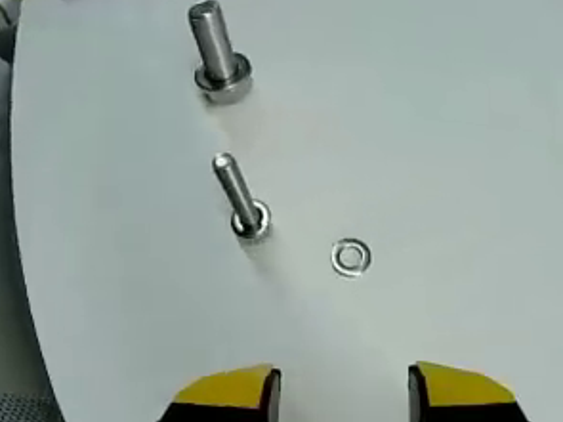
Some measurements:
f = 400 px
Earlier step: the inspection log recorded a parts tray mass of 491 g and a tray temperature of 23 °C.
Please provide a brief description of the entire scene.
Two metal bolts stand on their heads on a pale surface with a curved left edge, and a small washer lies near the thinner bolt. The yellow and black fingers of a gripper are visible at the bottom of the view.
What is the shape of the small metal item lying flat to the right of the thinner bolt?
A flat circular ring
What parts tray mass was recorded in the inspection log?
The recorded parts tray mass was 491 g.
Give me the depth of the large rounded table near x=550, y=79. (in millimeters)
About 231 mm
Let me know the depth of the slim threaded stud near x=241, y=197. (in millimeters)
About 176 mm
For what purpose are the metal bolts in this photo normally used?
Fastening parts together
